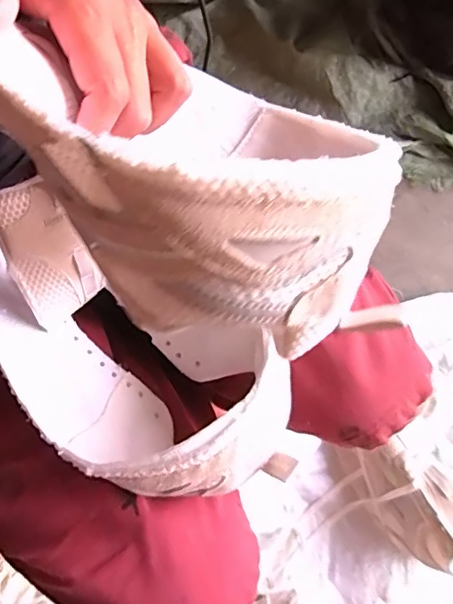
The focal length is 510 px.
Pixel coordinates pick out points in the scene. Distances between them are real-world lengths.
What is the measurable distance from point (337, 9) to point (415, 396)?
76.1 cm

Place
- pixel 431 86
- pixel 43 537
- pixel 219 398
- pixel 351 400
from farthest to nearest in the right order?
pixel 431 86 → pixel 219 398 → pixel 351 400 → pixel 43 537

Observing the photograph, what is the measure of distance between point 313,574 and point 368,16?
0.862 metres

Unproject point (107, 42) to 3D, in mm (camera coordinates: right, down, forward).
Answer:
(-53, -115, 209)

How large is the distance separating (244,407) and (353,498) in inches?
22.74

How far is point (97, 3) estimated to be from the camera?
0.205 metres

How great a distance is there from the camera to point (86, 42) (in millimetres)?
203

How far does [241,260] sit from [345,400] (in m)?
0.214

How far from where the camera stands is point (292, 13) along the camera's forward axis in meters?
0.832

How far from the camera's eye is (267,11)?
32.90 inches

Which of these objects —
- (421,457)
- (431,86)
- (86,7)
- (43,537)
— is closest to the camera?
(86,7)

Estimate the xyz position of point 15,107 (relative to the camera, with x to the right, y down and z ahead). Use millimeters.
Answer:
(-74, -68, 165)

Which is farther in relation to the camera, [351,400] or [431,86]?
[431,86]

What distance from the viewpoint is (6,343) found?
31.9 centimetres

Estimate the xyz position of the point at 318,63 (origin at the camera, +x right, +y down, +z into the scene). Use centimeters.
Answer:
(15.1, -39.5, 81.6)

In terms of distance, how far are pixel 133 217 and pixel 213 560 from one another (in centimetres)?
24.3

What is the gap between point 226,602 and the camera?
333mm

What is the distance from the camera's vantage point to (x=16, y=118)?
16.9cm

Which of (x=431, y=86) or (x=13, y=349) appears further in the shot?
(x=431, y=86)

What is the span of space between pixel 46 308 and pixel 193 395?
12.9 cm

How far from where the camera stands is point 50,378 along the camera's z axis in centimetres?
32.6

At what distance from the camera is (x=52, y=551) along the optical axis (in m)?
0.318

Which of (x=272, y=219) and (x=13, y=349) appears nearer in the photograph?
(x=272, y=219)
